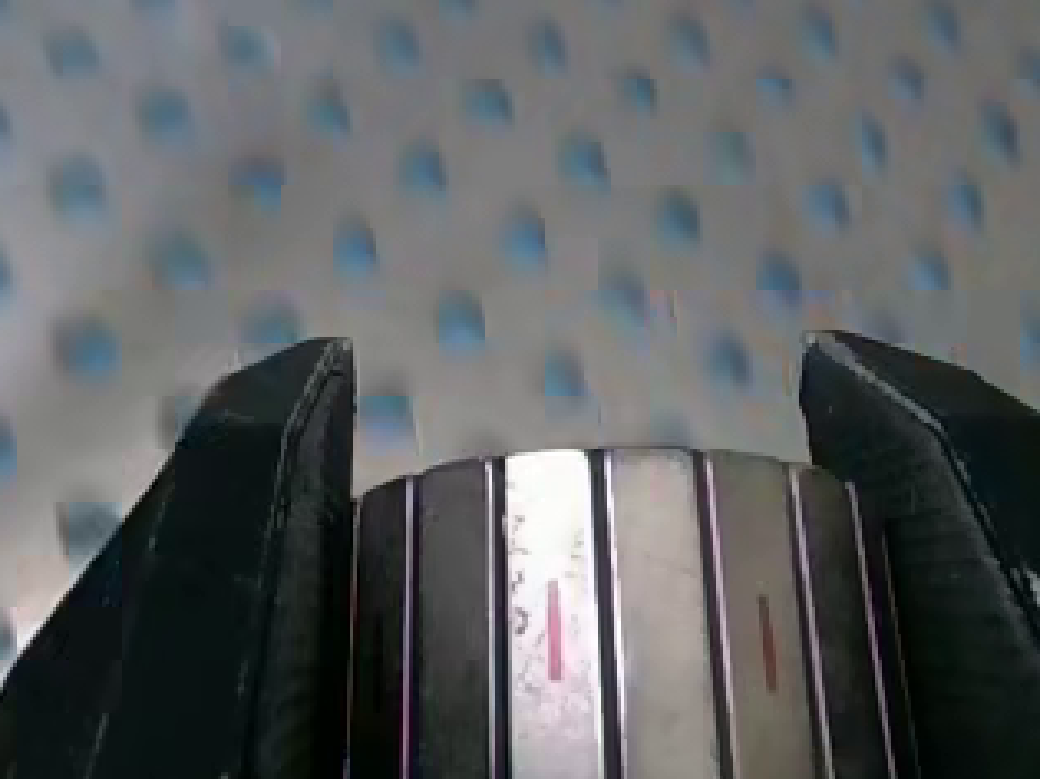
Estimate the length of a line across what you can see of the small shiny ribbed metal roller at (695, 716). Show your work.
Actual size ~ 3.2 cm
Edges: (351, 716), (906, 716)
Size in the image = 906 - 351 = 555 px
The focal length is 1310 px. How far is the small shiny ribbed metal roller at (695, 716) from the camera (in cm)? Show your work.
Distance = focal length * actual size / size in the image = 1310 * 3.2 / 555 = 7.6 cm
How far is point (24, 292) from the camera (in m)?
0.148
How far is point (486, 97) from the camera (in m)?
0.176
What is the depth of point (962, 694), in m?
0.069
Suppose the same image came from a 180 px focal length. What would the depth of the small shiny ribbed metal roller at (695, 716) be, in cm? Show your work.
Distance = focal length * actual size / size in the image = 180 * 3.2 / 555 = 1.0 cm
